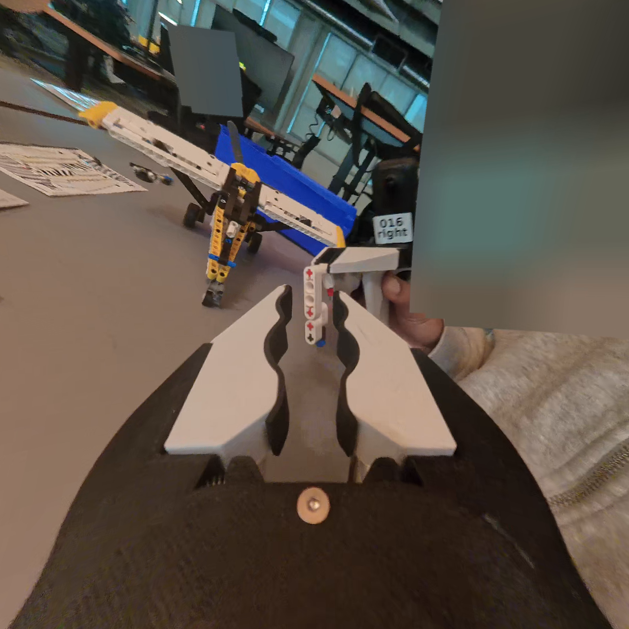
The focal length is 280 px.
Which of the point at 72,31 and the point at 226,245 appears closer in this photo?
the point at 226,245

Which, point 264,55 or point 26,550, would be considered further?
point 264,55

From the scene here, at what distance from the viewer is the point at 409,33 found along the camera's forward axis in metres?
4.069

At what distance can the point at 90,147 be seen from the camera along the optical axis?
0.414 metres

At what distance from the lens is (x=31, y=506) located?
113 millimetres

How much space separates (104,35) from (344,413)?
2.833 m

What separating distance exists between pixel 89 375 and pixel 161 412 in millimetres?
131

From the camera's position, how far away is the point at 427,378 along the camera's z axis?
0.081m

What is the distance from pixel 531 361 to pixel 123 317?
0.309 metres

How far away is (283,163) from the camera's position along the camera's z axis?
0.665 meters

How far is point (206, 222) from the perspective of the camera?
16.53 inches

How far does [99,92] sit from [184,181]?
4.741 metres

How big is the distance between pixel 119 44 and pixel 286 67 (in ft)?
13.491

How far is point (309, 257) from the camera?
1.778 ft

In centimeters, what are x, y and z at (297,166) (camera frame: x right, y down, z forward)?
(-24.7, -216.8, 406.2)

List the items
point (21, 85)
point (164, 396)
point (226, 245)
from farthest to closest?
point (21, 85), point (226, 245), point (164, 396)

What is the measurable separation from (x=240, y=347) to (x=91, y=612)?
0.063 metres

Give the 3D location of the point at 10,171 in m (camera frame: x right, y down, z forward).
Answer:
(-0.297, -0.139, 0.274)

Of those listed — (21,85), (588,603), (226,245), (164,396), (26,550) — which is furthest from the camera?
(21,85)

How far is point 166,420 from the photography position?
0.069 m

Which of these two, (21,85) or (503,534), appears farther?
(21,85)

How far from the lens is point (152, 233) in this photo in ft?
1.040

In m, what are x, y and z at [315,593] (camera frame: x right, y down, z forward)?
(0.000, 0.041, 0.040)
